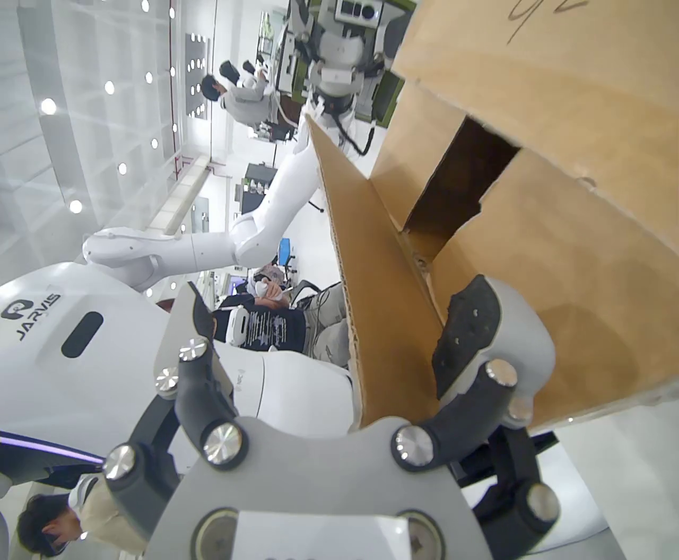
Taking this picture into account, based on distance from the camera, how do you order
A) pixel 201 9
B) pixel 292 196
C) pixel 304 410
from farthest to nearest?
pixel 201 9
pixel 292 196
pixel 304 410

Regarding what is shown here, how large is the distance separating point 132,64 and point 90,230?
313.3 centimetres

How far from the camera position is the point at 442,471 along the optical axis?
0.054m

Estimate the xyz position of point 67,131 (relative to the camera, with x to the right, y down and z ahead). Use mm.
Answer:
(-4053, -2182, 3506)

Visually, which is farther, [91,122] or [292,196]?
[91,122]

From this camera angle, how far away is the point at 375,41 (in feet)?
0.944

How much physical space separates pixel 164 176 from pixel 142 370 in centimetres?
684.2

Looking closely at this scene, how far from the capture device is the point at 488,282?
3.36 inches

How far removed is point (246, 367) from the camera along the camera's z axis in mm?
437

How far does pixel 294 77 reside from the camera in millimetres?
1472

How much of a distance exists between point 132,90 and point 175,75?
3.819 ft

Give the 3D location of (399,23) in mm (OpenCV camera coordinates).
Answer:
(77, -289, 270)

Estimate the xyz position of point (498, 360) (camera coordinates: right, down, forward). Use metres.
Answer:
(0.048, 0.025, 0.071)

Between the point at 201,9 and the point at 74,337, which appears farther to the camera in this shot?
the point at 201,9

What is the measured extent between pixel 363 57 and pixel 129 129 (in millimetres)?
6306

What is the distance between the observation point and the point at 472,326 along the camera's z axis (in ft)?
0.272

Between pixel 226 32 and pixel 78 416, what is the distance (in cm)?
690.7

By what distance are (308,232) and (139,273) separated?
3.356m

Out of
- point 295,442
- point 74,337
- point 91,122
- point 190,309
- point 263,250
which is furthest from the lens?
point 91,122

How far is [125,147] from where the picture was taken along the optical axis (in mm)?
4599

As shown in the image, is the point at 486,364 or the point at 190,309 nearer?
the point at 486,364

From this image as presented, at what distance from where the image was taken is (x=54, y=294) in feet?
1.003

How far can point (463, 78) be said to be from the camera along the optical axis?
14.2 cm
